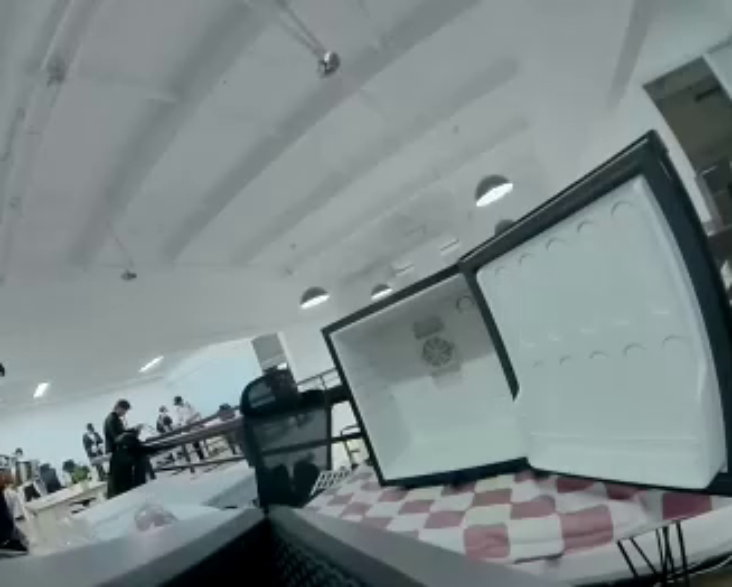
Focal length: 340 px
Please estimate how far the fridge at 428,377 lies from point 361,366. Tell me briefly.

Roughly 0.7 ft in a straight line.

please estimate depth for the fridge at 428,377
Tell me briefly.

Depth: 3.4 ft.

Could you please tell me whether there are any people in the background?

Yes, there are several people in the background on the left.

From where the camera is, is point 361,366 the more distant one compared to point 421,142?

No.

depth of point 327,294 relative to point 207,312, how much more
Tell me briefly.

Something like 3.3 ft.

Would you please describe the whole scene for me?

The photo shows a large indoor room, seen at a tilt, with a pale ceiling and hanging dome lamps. On the right, an empty small fridge stands open on a table covered with a red and white checkered cloth, with a black mesh-backed chair beside it. People and tables can be seen in the background on the left.

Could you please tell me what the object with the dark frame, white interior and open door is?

It is a small fridge.

